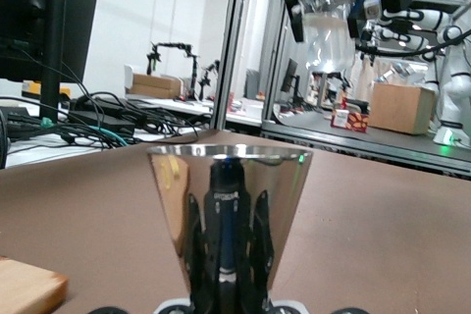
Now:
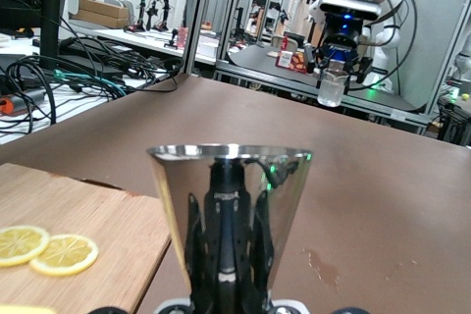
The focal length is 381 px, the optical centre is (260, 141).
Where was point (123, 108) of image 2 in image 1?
[109, 156]
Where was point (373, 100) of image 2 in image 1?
[447, 155]
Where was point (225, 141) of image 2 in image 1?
hidden
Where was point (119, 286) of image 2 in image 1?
out of view
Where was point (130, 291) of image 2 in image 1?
out of view
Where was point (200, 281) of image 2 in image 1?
on the gripper
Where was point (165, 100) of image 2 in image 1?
hidden
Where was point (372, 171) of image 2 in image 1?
[440, 231]
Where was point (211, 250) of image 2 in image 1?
on the gripper
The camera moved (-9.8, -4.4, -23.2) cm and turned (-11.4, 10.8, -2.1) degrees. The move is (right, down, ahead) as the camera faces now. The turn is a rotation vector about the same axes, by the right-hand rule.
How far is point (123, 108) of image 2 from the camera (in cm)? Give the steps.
In image 1: (109, 156)
Lens distortion: small
Corrected for the turn = (109, 156) rotated by (11.4, -10.8, 2.1) degrees = (16, 69)
Shift in x = 16 - 123 = -107 px
Pixels from centre = 16 - 260 = -244 px
Depth = (focal length · move right - pixels from centre · move ahead) / shift = (381 · (-9.8) - (-244) · (-23.2)) / (-107) = (-3733.8 - 5660.8) / (-107) = -9394.6 / (-107) = 87.8 cm
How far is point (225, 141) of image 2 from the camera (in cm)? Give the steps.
In image 1: hidden, so can't triangulate
Depth by eye ≈ 83.0 cm
